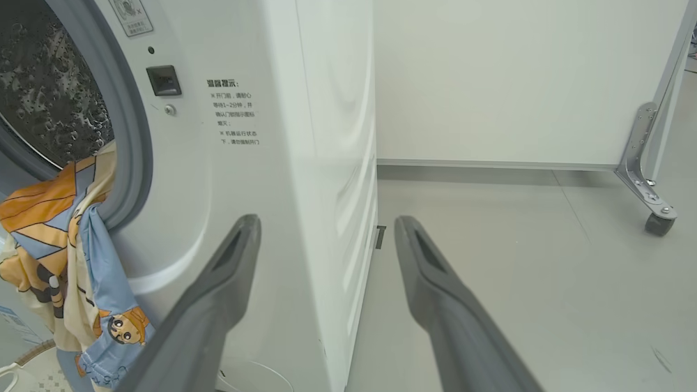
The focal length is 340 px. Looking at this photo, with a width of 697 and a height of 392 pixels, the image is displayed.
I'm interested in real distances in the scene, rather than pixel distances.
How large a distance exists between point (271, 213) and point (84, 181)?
0.24 m

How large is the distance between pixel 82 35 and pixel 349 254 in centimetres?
37.4

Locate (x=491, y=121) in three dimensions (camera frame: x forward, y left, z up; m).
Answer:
(0.813, -0.322, 0.169)

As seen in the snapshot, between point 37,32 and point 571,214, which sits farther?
point 571,214

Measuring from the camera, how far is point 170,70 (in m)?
0.23

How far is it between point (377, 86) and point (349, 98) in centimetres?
40.9

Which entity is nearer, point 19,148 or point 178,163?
point 178,163

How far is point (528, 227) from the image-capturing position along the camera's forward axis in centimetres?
78.9

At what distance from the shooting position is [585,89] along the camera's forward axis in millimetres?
760

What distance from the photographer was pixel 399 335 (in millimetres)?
579

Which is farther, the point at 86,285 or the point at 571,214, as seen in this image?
the point at 571,214

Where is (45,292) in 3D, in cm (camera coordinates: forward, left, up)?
(32.5, 31.9, -10.3)

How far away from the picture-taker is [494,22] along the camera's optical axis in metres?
0.70

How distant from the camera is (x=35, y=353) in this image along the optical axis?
1.317 ft

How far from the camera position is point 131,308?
338 mm

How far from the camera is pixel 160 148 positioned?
26.9 cm

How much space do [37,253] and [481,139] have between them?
83.8cm

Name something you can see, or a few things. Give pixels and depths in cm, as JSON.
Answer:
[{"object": "caster", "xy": [656, 222], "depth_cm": 74.4}, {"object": "white partition", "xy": [518, 47], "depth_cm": 72.2}]
